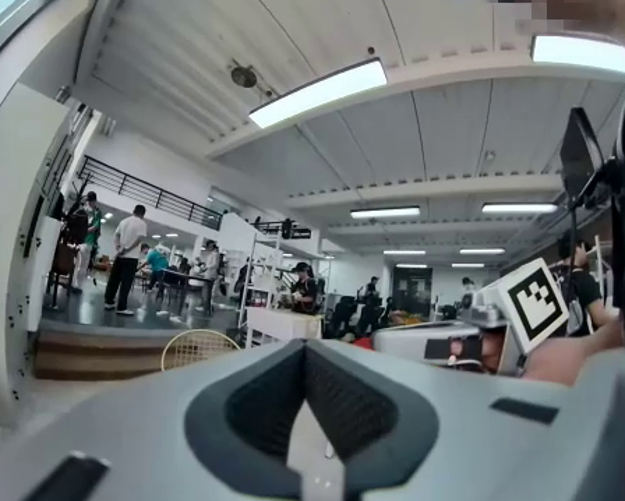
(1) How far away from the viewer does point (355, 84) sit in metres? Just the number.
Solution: 1.19
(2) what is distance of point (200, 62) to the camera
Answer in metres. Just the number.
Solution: 1.33
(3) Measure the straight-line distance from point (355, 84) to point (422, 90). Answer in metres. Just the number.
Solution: 0.78
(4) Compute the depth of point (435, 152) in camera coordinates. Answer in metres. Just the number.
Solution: 2.24
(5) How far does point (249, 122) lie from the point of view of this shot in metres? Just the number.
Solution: 2.14
